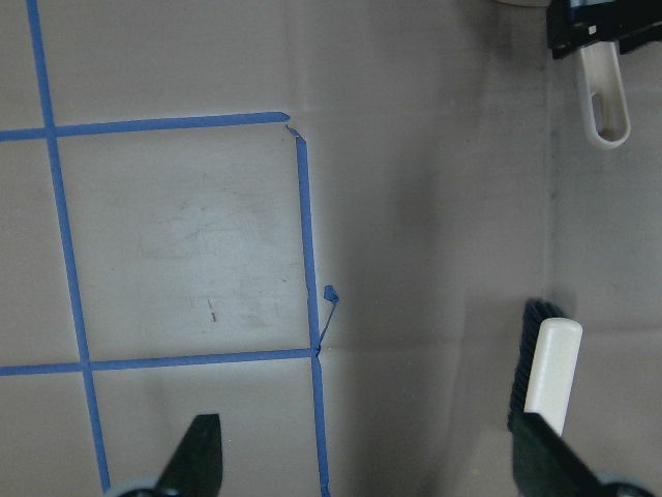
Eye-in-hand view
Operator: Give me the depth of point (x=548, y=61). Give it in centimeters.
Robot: 45.4 centimeters.
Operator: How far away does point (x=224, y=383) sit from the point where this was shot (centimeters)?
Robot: 50.6 centimeters.
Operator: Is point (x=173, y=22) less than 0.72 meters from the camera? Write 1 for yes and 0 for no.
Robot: 1
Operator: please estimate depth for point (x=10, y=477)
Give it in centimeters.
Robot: 52.4 centimeters.
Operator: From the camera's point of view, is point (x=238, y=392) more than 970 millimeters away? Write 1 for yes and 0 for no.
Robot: 0
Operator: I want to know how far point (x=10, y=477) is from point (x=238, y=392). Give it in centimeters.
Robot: 27.4 centimeters.
